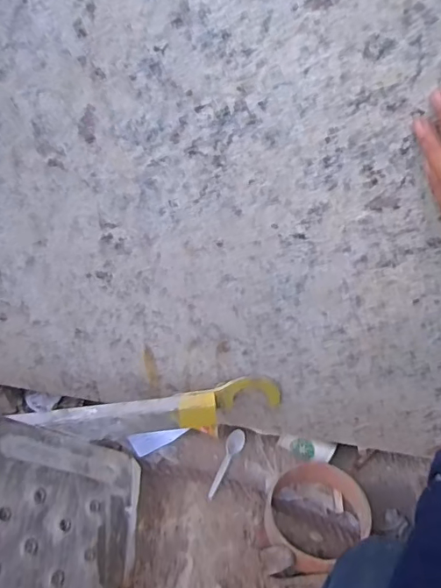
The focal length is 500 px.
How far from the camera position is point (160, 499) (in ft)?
2.818

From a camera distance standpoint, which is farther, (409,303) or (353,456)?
(353,456)

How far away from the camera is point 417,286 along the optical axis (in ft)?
1.758

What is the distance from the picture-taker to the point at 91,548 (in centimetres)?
64.3

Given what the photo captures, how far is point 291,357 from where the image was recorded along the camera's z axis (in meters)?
0.672

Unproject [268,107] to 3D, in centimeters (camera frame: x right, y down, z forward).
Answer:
(4.0, -15.5, 41.5)

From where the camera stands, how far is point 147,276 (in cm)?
60.0

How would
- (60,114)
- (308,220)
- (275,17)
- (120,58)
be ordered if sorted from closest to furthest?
(275,17), (120,58), (60,114), (308,220)

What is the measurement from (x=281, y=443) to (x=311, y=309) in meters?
0.397

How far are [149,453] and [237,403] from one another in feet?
0.780

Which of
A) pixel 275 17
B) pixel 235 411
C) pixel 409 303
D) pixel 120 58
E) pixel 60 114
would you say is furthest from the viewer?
pixel 235 411

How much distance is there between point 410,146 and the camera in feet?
1.374

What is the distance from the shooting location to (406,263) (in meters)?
0.514

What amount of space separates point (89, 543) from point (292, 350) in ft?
1.191

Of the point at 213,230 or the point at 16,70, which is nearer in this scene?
the point at 16,70

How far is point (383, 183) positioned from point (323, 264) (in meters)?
0.116

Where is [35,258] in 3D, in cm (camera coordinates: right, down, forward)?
(-22.9, -4.3, 61.4)

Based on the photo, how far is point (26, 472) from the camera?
2.093 feet

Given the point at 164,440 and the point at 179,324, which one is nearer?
the point at 179,324

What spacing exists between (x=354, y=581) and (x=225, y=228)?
33.6 centimetres

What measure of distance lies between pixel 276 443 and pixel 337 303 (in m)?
0.452

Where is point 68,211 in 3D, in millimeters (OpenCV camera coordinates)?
(-166, -90, 543)

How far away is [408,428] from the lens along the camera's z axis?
2.489 ft
